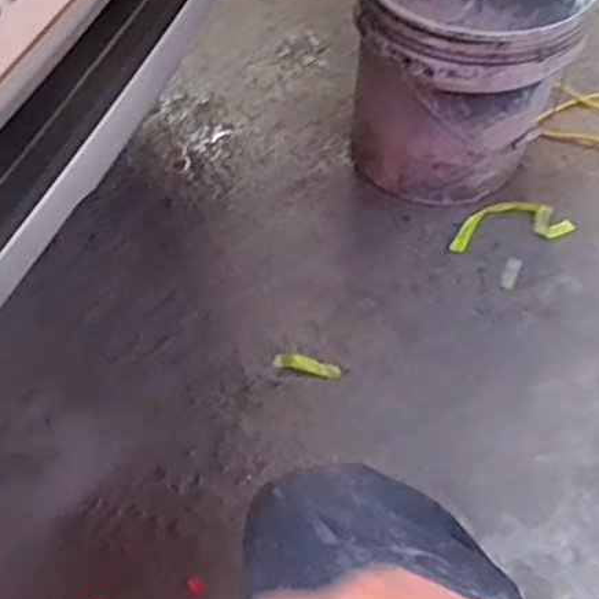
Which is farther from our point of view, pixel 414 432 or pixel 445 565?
pixel 414 432

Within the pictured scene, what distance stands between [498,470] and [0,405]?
0.614 metres

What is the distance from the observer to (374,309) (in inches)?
45.76

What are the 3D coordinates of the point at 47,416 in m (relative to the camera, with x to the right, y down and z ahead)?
(-0.321, 0.150, 1.028)

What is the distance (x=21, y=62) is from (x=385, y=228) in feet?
2.566

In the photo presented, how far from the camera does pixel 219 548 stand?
0.941m

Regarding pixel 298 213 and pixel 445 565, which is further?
pixel 298 213

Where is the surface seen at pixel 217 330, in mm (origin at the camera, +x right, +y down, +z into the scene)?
(-114, 41, 1131)

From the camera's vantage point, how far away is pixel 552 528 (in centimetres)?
99.7

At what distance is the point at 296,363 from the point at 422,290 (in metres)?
0.215

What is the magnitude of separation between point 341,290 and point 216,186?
26.7 centimetres

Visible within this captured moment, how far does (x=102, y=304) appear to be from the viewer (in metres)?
1.117

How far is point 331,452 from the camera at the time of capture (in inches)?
40.64

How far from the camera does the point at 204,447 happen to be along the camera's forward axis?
1.012 metres

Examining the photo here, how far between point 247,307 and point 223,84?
1.531 feet

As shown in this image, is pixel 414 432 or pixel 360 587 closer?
pixel 360 587

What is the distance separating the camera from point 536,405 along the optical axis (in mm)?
1092

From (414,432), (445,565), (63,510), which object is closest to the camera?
(445,565)

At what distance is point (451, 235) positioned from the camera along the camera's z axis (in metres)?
1.260

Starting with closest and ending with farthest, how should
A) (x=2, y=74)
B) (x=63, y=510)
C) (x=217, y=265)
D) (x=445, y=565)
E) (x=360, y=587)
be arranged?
(x=360, y=587) → (x=2, y=74) → (x=445, y=565) → (x=63, y=510) → (x=217, y=265)

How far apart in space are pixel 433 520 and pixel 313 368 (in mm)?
442

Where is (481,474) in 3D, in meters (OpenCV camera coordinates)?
(0.204, 0.201, 1.025)

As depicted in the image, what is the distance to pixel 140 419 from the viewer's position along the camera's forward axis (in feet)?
3.359
